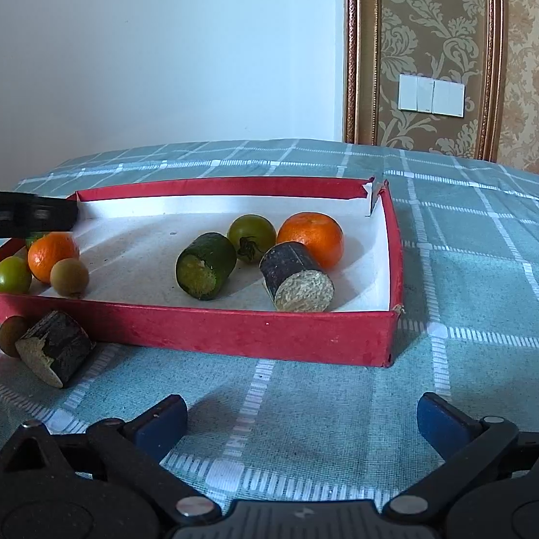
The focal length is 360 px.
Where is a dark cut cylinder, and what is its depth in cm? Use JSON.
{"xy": [296, 283], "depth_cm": 18.8}
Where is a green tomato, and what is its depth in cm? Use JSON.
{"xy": [13, 274], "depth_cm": 20.8}
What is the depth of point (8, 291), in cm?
20.6
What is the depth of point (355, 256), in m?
0.262
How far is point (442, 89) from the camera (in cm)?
71.1
